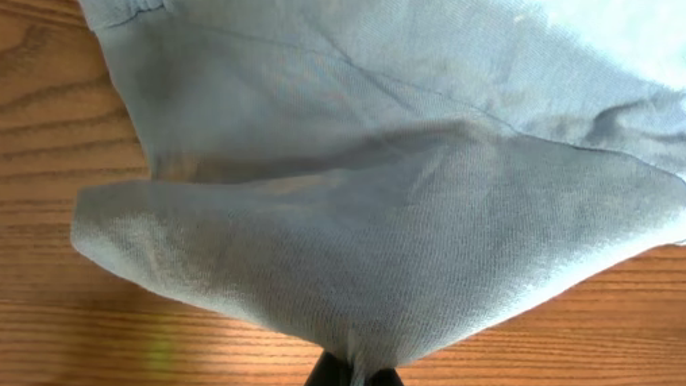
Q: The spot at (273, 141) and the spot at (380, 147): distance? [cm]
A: Around 3.9 cm.
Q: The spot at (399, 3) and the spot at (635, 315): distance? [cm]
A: Around 22.2 cm.
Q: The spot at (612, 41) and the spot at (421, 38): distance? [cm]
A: Around 7.0 cm.
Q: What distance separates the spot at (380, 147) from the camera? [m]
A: Approximately 0.165 m.
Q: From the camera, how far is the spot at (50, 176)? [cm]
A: Estimated at 16.1 cm.
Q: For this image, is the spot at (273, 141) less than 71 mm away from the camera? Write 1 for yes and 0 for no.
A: 0
